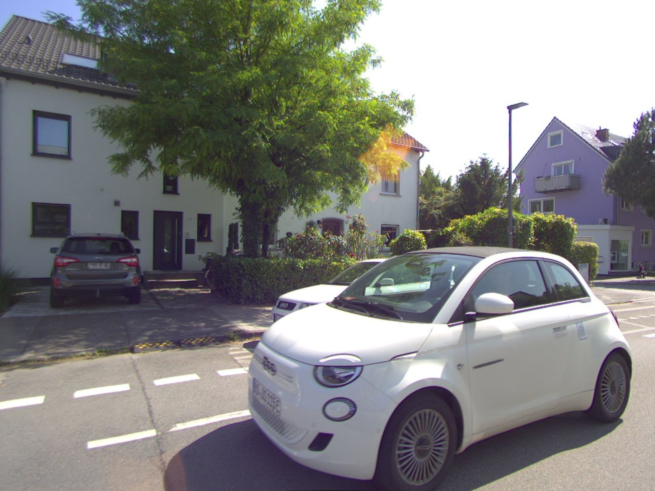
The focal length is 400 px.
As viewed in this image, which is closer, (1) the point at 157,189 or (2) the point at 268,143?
(2) the point at 268,143

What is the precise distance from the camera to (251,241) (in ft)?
38.9

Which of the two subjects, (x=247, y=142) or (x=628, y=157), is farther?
(x=628, y=157)

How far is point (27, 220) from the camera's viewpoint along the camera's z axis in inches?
511

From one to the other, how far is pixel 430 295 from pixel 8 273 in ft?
36.3

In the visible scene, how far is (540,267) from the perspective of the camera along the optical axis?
3.70 meters

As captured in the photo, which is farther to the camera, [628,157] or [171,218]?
[628,157]

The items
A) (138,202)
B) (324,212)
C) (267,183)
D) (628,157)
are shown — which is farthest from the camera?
(628,157)

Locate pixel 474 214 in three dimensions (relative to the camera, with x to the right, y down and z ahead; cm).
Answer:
(609, -122, 1662)

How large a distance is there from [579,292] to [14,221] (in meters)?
15.2

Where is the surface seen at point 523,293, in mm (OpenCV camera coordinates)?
(1473, 346, 3011)

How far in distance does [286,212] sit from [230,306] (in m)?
9.18

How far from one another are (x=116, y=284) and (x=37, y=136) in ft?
22.6

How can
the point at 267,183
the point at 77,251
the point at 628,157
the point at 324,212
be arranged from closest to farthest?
1. the point at 77,251
2. the point at 267,183
3. the point at 324,212
4. the point at 628,157

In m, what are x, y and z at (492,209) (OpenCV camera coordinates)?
(6.48, -1.38, 15.79)

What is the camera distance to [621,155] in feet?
87.9

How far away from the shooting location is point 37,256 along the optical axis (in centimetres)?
1306

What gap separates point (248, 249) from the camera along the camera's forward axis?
36.0ft

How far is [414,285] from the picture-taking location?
3645 mm

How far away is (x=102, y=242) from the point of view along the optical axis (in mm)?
9114

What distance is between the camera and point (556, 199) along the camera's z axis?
3486 cm

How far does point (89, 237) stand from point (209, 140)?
11.1 ft

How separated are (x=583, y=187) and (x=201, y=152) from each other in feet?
110
